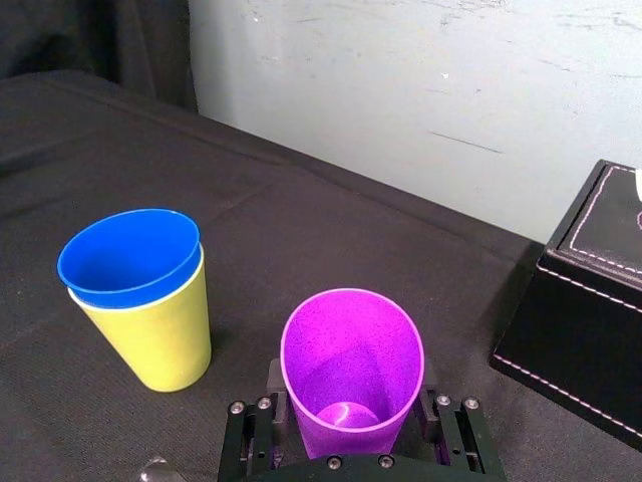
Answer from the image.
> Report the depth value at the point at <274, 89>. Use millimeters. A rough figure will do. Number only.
802
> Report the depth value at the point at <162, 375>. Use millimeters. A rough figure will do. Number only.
215
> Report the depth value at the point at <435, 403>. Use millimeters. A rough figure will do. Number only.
153
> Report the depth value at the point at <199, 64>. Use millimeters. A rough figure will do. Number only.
907
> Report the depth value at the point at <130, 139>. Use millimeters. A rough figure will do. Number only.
494
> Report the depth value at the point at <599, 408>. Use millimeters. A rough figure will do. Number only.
210
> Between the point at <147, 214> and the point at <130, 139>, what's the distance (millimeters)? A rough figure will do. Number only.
341
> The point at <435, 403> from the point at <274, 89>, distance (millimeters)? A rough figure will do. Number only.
766
